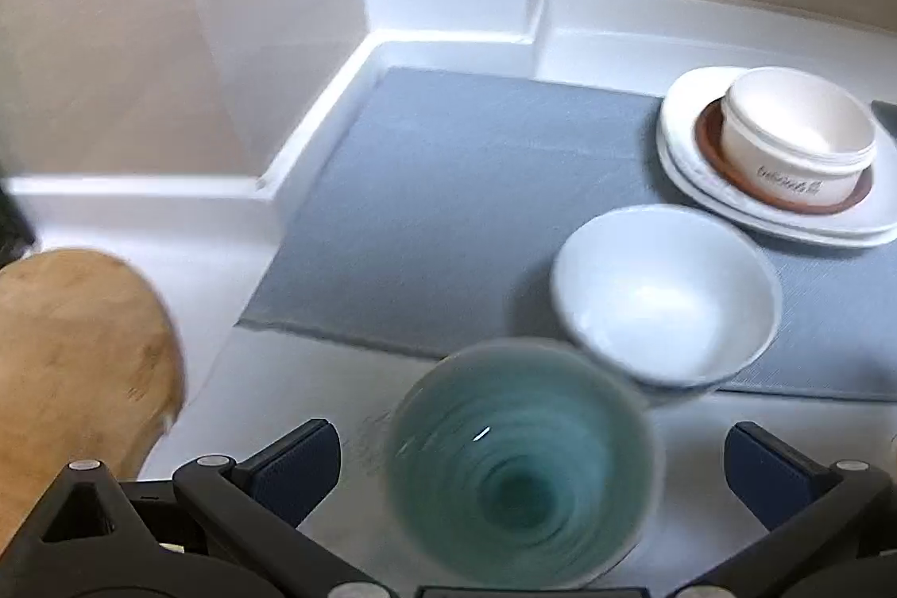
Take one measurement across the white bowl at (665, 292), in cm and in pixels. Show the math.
Physical size ≈ 11.7 cm
Edges: (566, 241), (767, 345)
Apparent size = √((767 - 566)² + (345 - 241)²) = 226 px
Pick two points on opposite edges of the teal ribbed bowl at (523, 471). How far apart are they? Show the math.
Physical size ≈ 11.7 cm
Edges: (388, 464), (662, 464)
Apparent size = 662 - 388 = 274 px
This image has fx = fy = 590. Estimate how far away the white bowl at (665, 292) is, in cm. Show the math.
Depth = focal length × physical size / apparent size = 590 × 11.7 / 226 = 30.5 cm
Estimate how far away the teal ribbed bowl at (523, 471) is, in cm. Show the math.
Depth = focal length × physical size / apparent size = 590 × 11.7 / 274 = 25.2 cm
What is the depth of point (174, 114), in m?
0.32
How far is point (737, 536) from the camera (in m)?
0.26
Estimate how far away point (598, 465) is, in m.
0.27
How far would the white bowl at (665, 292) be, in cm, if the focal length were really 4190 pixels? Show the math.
Depth = focal length × physical size / apparent size = 4190 × 11.7 / 226 = 216.9 cm
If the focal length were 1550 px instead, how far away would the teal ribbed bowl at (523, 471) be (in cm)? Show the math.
Depth = focal length × physical size / apparent size = 1550 × 11.7 / 274 = 66.2 cm
